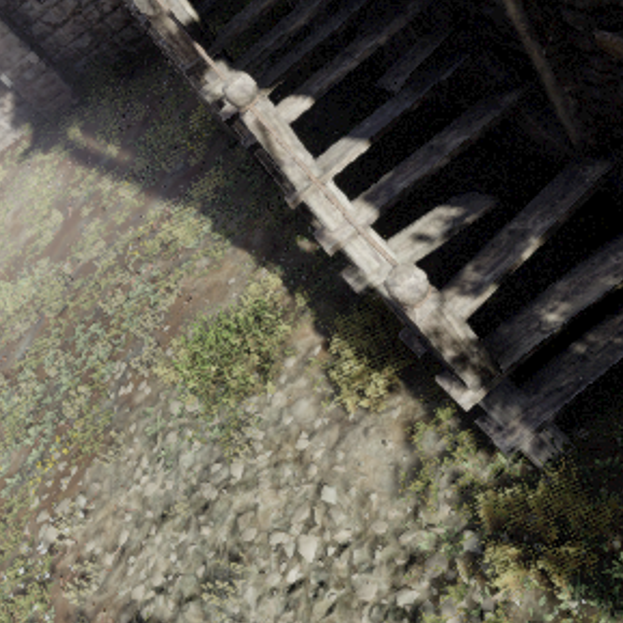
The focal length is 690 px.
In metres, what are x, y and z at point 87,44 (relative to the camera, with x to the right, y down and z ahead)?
(-5.94, -7.09, 17.25)

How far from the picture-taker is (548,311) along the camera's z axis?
18.3 feet

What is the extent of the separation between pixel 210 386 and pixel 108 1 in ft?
41.3

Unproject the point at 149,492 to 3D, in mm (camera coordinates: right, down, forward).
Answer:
(-1816, 1958, 7939)

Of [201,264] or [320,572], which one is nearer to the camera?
[320,572]

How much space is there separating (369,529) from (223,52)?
4.69 meters

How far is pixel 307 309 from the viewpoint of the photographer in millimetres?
8173

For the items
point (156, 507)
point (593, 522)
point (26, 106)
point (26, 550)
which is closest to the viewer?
point (593, 522)

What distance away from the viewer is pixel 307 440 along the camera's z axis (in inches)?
277

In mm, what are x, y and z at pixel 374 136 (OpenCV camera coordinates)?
(556, -1598, 6092)

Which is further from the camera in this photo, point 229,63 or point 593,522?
point 229,63

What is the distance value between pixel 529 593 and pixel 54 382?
25.2 ft

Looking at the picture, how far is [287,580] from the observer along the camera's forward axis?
6.29m

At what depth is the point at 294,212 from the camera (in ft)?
31.4

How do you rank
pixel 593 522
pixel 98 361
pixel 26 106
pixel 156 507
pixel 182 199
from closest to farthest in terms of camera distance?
pixel 593 522, pixel 156 507, pixel 98 361, pixel 182 199, pixel 26 106

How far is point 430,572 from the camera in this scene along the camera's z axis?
557cm

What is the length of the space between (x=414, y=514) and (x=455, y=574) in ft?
1.99

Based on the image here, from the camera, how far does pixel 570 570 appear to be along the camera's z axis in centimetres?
498

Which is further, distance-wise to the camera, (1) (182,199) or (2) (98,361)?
(1) (182,199)

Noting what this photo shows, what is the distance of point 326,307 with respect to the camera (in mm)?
8028

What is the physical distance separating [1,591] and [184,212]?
5.98 metres

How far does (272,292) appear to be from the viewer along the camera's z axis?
28.2 ft

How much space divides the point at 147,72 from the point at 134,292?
8410 mm
